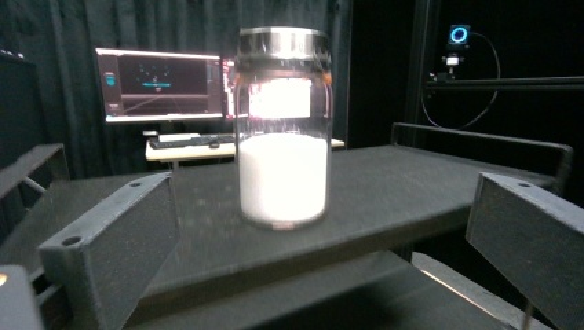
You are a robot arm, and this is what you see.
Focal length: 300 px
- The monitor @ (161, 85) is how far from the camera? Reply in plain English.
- The distance between the lens and the monitor @ (161, 85) is 177 cm.
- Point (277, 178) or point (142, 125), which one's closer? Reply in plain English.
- For point (142, 125) versus point (277, 178), closer to the camera is point (277, 178).
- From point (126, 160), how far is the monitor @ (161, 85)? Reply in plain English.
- The 3D distance between point (126, 160) and the monitor @ (161, 85) comes to 58 cm.
